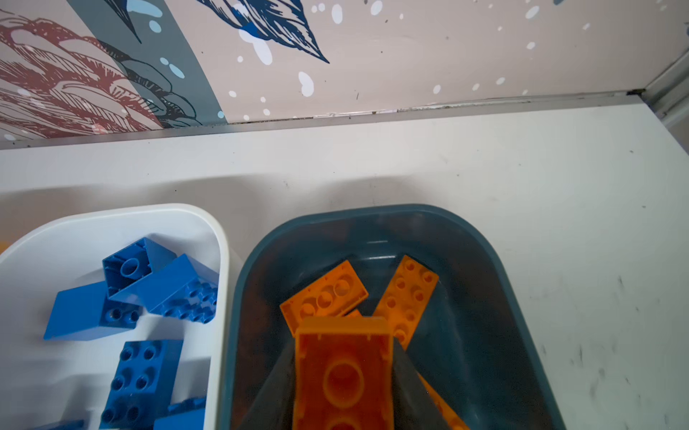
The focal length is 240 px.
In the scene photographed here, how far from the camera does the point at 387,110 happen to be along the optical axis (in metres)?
0.323

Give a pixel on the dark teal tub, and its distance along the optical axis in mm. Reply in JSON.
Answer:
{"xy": [484, 253], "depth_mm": 152}

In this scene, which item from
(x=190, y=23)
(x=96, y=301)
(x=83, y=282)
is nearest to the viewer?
(x=96, y=301)

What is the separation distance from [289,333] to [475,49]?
1.091 feet

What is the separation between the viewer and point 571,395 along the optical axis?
0.172 m

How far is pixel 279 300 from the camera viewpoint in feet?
0.630

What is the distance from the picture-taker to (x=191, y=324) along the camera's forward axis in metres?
0.197

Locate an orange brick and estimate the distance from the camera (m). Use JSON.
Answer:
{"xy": [343, 335], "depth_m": 0.073}

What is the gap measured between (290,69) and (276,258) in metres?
0.212

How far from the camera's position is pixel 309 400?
2.72 inches

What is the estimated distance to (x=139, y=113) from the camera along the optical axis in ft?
1.009

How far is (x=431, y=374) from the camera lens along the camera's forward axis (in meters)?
0.176

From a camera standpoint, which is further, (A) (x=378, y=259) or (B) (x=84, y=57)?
(B) (x=84, y=57)

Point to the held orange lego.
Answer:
[343,372]

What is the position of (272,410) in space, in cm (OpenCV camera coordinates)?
(-1.8, 4.8, 6.2)

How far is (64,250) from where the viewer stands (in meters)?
0.180

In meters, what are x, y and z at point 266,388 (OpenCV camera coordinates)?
(-0.022, 0.047, 0.069)

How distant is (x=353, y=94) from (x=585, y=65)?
0.920 feet

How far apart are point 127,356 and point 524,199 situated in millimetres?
355

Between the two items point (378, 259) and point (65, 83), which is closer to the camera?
point (378, 259)
